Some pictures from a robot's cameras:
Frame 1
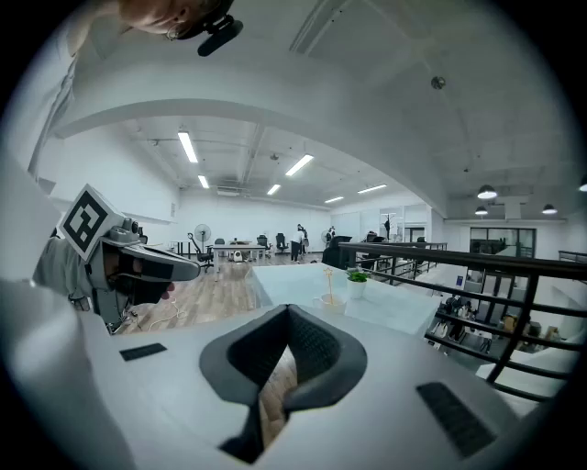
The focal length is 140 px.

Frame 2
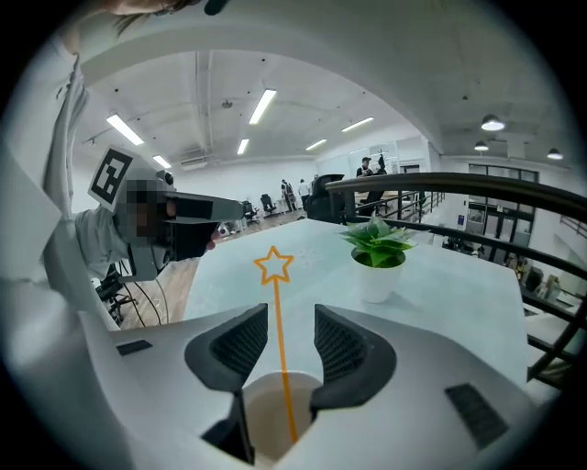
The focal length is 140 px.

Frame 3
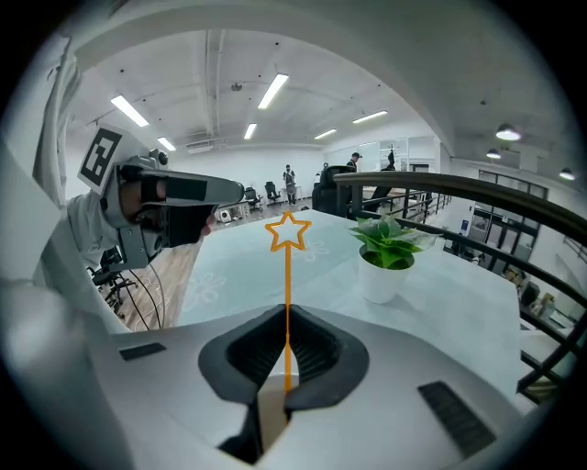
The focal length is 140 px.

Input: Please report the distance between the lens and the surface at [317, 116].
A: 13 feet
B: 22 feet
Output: A
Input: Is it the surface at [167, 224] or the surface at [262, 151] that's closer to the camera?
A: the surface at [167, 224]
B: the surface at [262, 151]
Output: A
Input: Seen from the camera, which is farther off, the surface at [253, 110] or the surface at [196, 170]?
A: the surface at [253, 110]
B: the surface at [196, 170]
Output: B
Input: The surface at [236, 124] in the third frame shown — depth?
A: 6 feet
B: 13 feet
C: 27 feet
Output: B
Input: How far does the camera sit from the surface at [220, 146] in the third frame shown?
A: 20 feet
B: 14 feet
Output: B
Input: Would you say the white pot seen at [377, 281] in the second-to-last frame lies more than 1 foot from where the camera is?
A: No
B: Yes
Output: A
